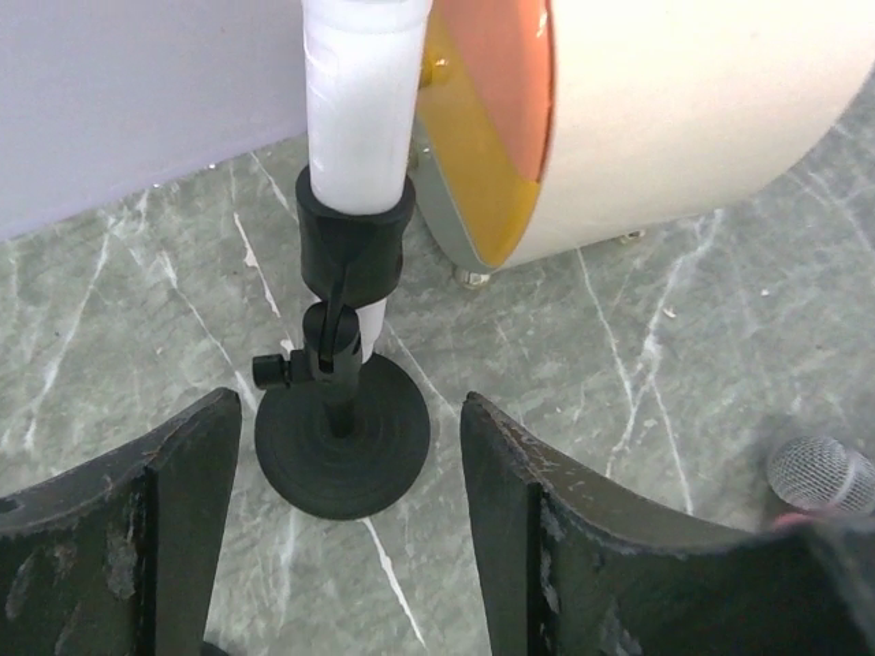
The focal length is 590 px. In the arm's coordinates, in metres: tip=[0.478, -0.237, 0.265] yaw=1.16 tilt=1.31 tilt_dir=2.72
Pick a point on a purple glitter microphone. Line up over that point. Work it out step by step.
Purple glitter microphone: pixel (825, 479)
Going straight down, the gripper lands at: (353, 514)
Offset right in the picture ≈ 0.276 m
Offset up in the picture ≈ 0.018 m
Picture right, in the arm's axes = (cos(yaw), sin(yaw)) = (cos(1.16), sin(1.16)) = (0.399, 0.917)
Picture up, in the arm's axes = (-sin(yaw), cos(yaw)) = (-0.917, 0.399)
Move = offset right · picture right + offset up · picture up = 0.276 · (0.399, 0.917) + 0.018 · (-0.917, 0.399) = (0.094, 0.260) m
New position = tip + move = (0.478, -0.237) + (0.094, 0.260) = (0.572, 0.023) m
Distance to move = √(0.094² + 0.260²) = 0.276 m
Lined up to begin with (within 0.02 m)? 0.276 ≥ 0.02, so no
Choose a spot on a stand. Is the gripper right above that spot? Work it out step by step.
Stand: pixel (341, 420)
Going straight down, the gripper lands at: (353, 514)
Offset right in the picture ≈ -0.009 m
Offset up in the picture ≈ 0.047 m
Picture right, in the arm's axes = (cos(yaw), sin(yaw)) = (cos(1.16), sin(1.16)) = (0.399, 0.917)
Picture up, in the arm's axes = (-sin(yaw), cos(yaw)) = (-0.917, 0.399)
Move = offset right · picture right + offset up · picture up = -0.009 · (0.399, 0.917) + 0.047 · (-0.917, 0.399) = (-0.047, 0.011) m
New position = tip + move = (0.478, -0.237) + (-0.047, 0.011) = (0.431, -0.226) m
Distance to move = √((-0.047)² + 0.011²) = 0.048 m
Lined up (within 0.02 m)? 0.048 ≥ 0.02, so no
